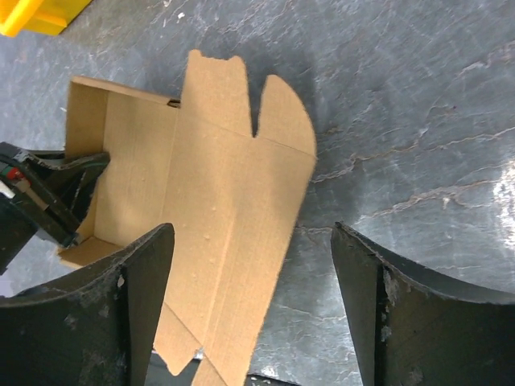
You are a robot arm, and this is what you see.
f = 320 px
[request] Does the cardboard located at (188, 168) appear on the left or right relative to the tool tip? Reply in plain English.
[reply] Confirmed: left.
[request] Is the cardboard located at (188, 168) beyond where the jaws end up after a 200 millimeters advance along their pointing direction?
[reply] no
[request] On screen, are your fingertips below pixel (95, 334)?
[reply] No.
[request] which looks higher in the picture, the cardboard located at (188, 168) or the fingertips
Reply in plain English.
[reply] The cardboard located at (188, 168) is higher in the picture.
